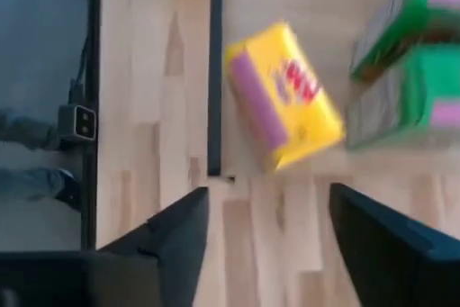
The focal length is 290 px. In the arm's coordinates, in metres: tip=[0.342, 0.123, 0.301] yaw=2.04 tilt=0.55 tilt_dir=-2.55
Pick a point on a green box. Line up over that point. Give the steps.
Green box: at (434, 13)
Going straight down, the gripper lands at: (269, 199)
Offset right in the image ≈ 0.097 m
Offset up in the image ≈ 0.105 m
Image right, in the arm's axes = (cos(yaw), sin(yaw)) = (cos(2.04), sin(2.04)) = (-0.452, 0.892)
Image up, in the arm's axes = (-sin(yaw), cos(yaw)) = (-0.892, -0.452)
Move = offset right × image right + offset up × image up = 0.097 × (-0.452, 0.892) + 0.105 × (-0.892, -0.452) = (-0.138, 0.039) m
Target = tip + move = (0.342, 0.123) + (-0.138, 0.039) = (0.204, 0.162) m
Length of the move = √((-0.138)² + 0.039²) = 0.143 m
Lined up before the move (within 0.02 m)? 0.143 ≥ 0.02, so no
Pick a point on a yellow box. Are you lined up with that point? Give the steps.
Yellow box: at (292, 118)
Going straight down, the gripper lands at: (269, 199)
Offset right in the image ≈ 0.011 m
Offset up in the image ≈ 0.040 m
Image right, in the arm's axes = (cos(yaw), sin(yaw)) = (cos(2.04), sin(2.04)) = (-0.452, 0.892)
Image up, in the arm's axes = (-sin(yaw), cos(yaw)) = (-0.892, -0.452)
Move = offset right × image right + offset up × image up = 0.011 × (-0.452, 0.892) + 0.040 × (-0.892, -0.452) = (-0.041, -0.008) m
Target = tip + move = (0.342, 0.123) + (-0.041, -0.008) = (0.301, 0.115) m
Length of the move = √((-0.041)² + (-0.008)²) = 0.042 m
Lined up (within 0.02 m)? 0.042 ≥ 0.02, so no
